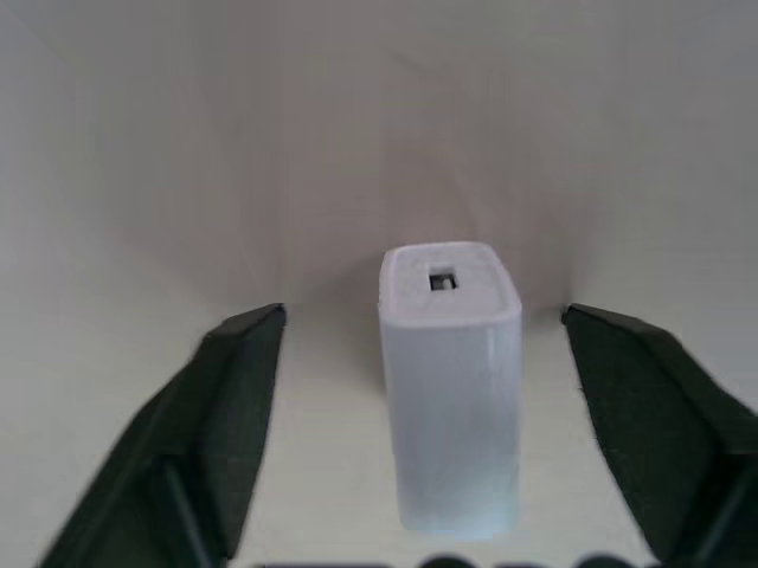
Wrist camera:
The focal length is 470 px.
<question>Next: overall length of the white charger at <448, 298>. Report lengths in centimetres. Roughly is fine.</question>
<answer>Estimated 6cm.</answer>
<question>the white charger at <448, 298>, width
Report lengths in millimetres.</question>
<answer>24mm</answer>
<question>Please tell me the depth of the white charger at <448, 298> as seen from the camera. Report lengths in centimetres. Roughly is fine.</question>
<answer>That's 9cm.</answer>
